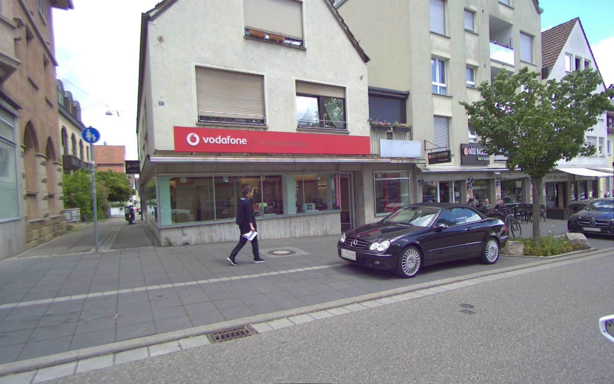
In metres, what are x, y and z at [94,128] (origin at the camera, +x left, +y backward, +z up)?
(5.70, -8.34, 1.67)

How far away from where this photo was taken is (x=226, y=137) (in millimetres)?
9192

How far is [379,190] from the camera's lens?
15574 millimetres

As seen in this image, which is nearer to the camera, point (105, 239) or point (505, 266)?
point (505, 266)

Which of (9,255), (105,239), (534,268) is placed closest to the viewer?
(534,268)

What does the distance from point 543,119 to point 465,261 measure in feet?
15.7

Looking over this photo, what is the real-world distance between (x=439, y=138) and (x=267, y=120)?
9136 mm

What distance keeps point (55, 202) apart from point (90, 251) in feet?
25.8

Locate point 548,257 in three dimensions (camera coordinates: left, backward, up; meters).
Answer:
(-6.16, -8.11, -1.56)

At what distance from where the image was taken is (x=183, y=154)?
8526 millimetres

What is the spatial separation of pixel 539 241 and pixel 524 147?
2757 mm

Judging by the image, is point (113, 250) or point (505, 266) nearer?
point (505, 266)

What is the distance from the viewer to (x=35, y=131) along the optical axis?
36.9ft

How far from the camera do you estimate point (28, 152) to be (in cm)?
1096

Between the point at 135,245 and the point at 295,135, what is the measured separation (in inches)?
225

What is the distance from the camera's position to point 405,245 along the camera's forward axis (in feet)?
20.4

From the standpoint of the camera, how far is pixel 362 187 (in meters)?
12.9

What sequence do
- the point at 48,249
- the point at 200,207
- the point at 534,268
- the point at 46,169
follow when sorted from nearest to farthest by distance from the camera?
the point at 534,268, the point at 48,249, the point at 46,169, the point at 200,207

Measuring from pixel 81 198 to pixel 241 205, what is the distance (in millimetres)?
23317

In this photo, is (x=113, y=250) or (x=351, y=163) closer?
(x=113, y=250)

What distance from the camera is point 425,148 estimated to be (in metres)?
14.6

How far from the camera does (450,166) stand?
49.9 feet

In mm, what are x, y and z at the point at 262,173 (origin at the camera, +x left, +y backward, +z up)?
(1642, -10907, 702)
